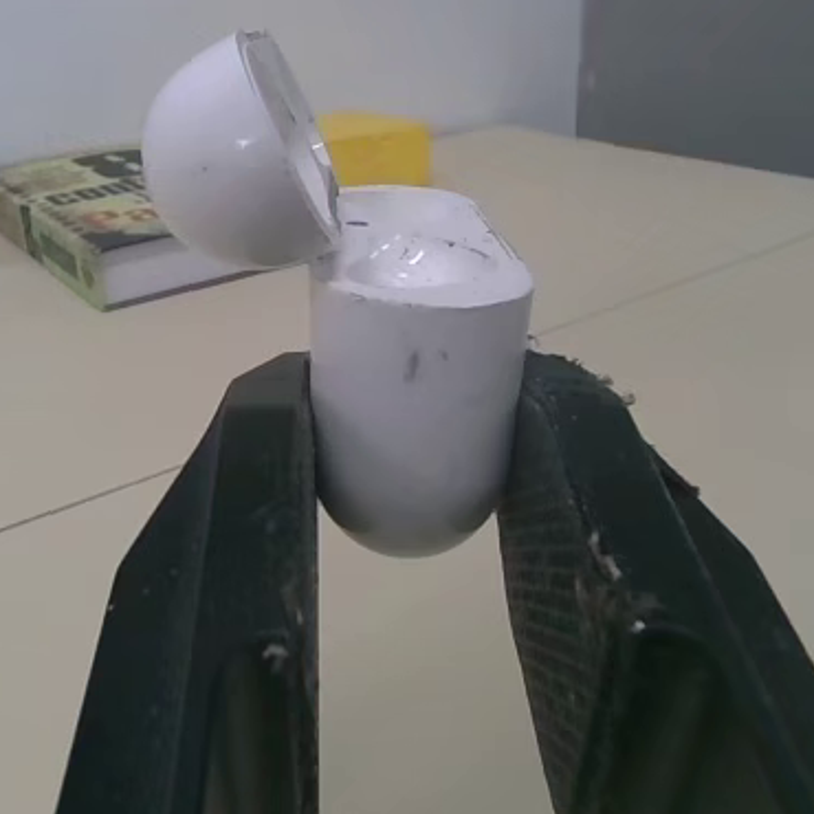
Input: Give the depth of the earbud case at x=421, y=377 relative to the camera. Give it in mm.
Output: Approx. 75 millimeters.
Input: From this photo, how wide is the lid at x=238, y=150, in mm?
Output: Approx. 16 millimeters.
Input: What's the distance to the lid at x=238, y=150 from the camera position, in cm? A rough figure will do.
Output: Approx. 7 centimeters.
